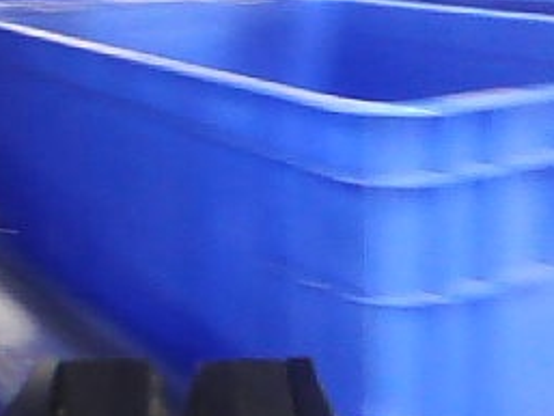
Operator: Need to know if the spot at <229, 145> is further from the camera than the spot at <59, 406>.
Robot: yes
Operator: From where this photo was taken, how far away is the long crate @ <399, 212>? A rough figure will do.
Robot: 412 mm
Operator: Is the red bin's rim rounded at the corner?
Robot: The rim is rounded at the corner, but the bin is blue, not red.
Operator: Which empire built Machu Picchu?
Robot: Machu Picchu was built by the Inca Empire.
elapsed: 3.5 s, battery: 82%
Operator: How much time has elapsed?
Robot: 3.5 seconds have elapsed.
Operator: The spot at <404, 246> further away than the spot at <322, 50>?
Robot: no
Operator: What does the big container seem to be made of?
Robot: Smooth, shiny plastic
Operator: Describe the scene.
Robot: A large, open-topped container with ridges around its sides fills most of the blurry view. Two dark gripper fingers show at the bottom edge, and a small patch of pale surface is visible at the lower left.
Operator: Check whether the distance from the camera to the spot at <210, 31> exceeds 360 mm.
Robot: yes
